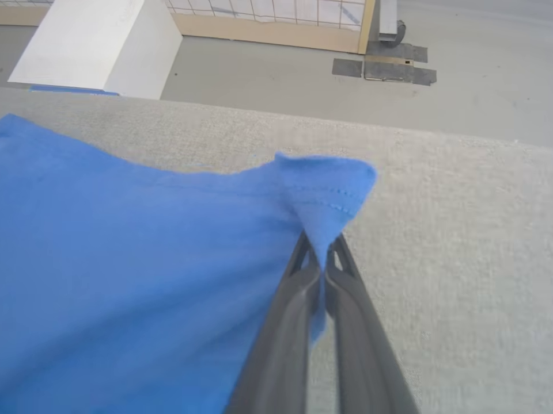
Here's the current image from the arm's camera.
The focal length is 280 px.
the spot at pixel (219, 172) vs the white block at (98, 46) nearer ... The spot at pixel (219, 172).
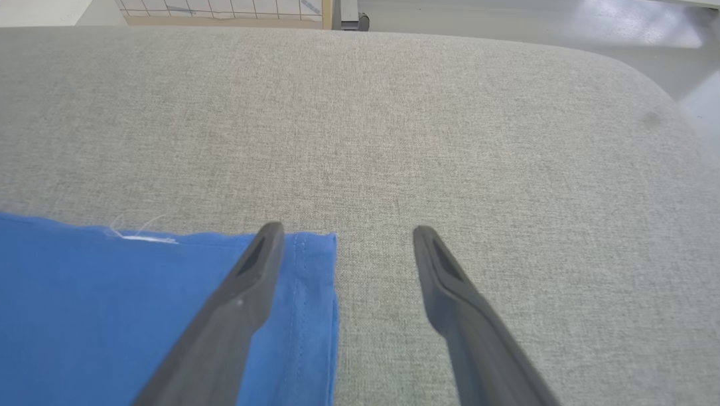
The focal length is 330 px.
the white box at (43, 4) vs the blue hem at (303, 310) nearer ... The blue hem.
